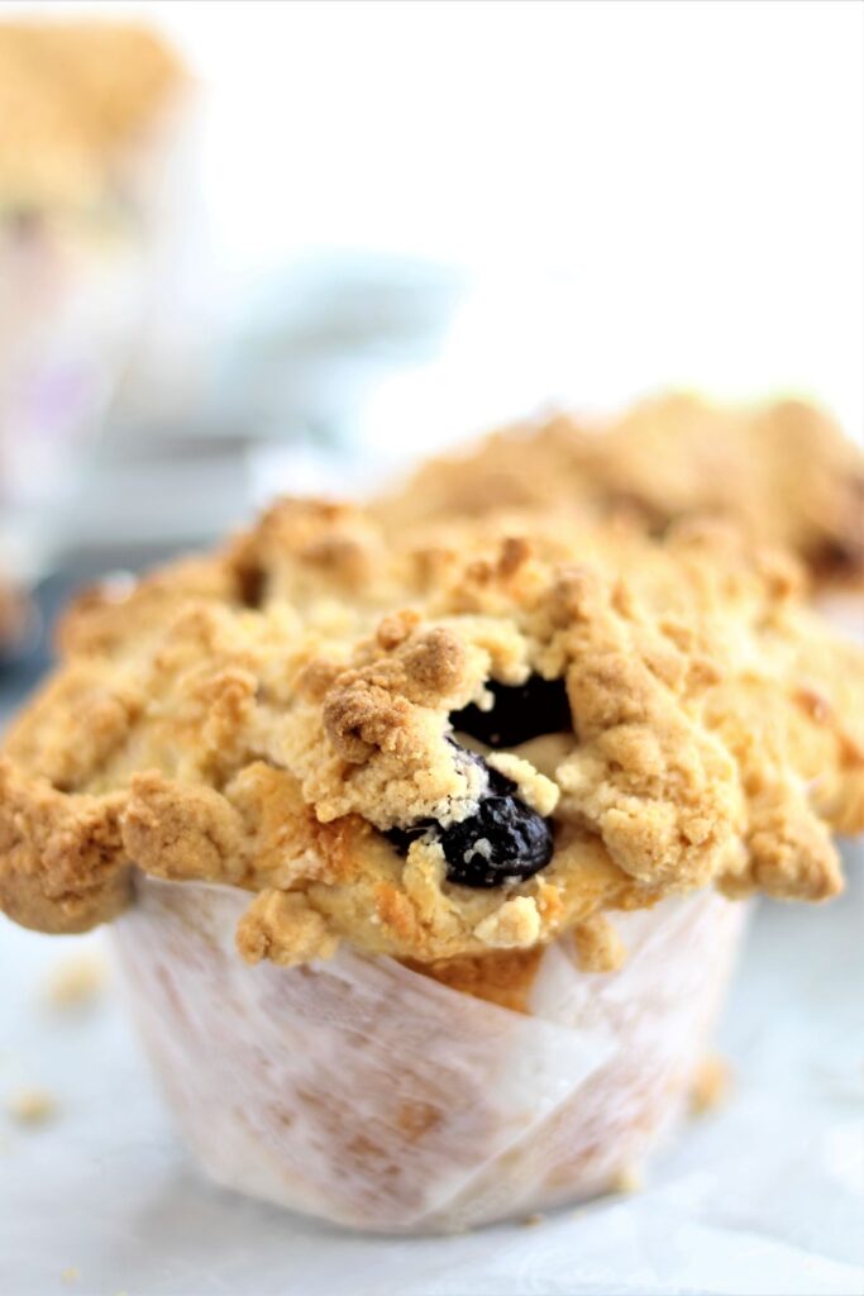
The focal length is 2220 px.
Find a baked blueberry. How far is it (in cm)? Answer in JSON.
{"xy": [488, 839], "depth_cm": 21.3}
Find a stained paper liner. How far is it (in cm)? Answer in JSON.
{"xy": [421, 1066], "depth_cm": 22.8}
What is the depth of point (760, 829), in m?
0.228
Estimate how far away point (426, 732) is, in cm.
21.7
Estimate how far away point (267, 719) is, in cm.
23.0
